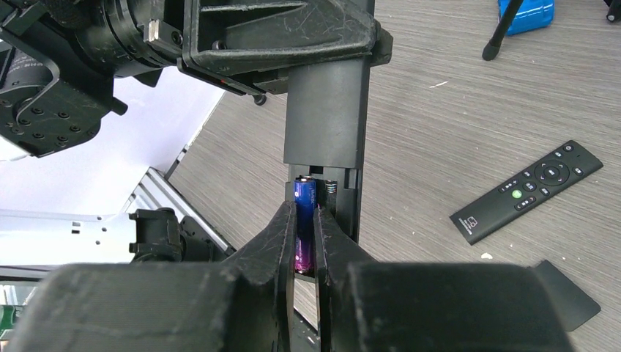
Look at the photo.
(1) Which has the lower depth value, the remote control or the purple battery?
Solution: The purple battery
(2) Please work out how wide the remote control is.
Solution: Around 3.8 centimeters
